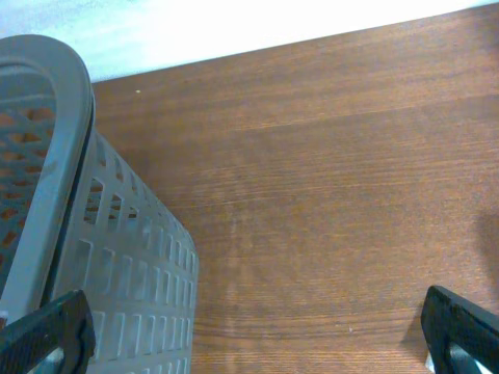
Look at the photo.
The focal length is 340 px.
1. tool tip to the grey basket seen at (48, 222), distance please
About 0.101m straight-line.
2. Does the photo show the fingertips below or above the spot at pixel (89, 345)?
In the photo, the fingertips are above the spot at pixel (89, 345).
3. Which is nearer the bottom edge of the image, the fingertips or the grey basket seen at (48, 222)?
The fingertips are nearer the bottom of the image than the grey basket seen at (48, 222).
